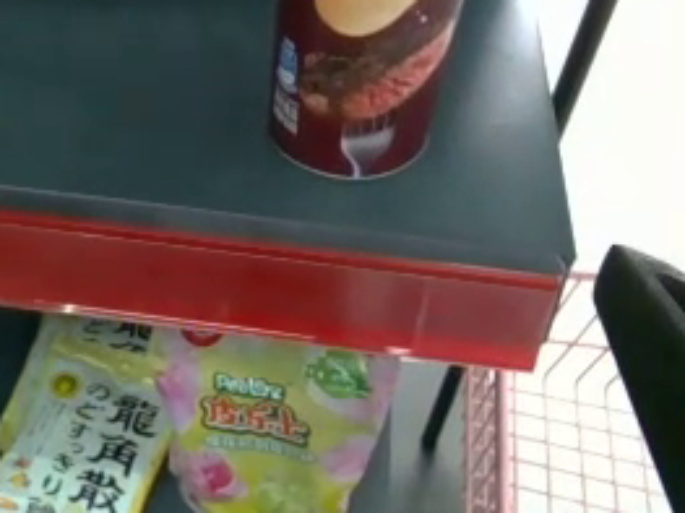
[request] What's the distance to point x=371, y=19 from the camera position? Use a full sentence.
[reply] The camera is separated from point x=371, y=19 by 29.1 centimeters.
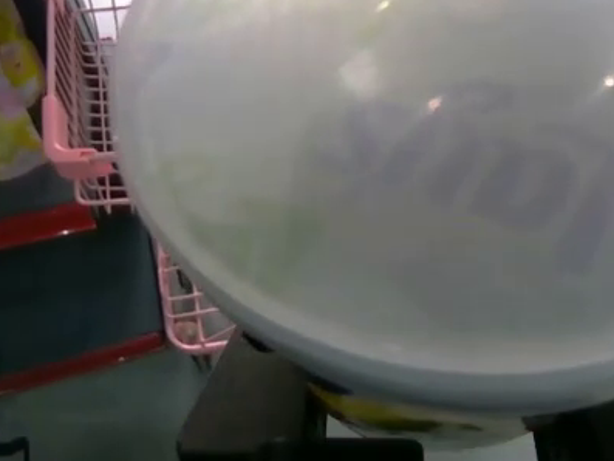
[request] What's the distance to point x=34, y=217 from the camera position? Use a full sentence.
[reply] The camera is separated from point x=34, y=217 by 70.1 centimeters.
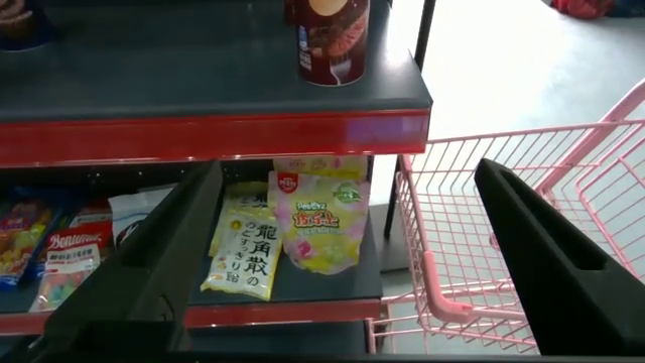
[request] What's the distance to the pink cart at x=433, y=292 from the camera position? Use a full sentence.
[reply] The camera is separated from the pink cart at x=433, y=292 by 38.4 centimeters.
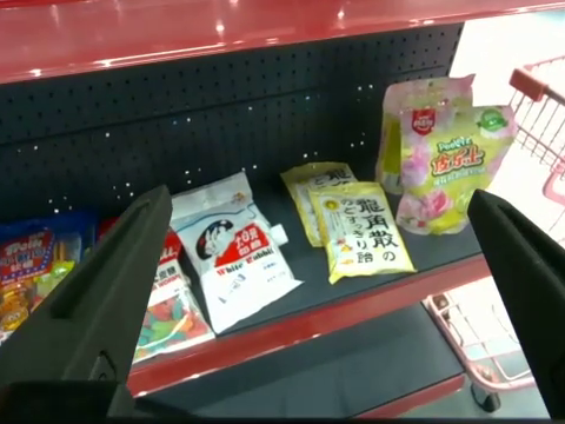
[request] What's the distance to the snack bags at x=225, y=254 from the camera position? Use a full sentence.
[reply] The camera is separated from the snack bags at x=225, y=254 by 55.8 centimeters.
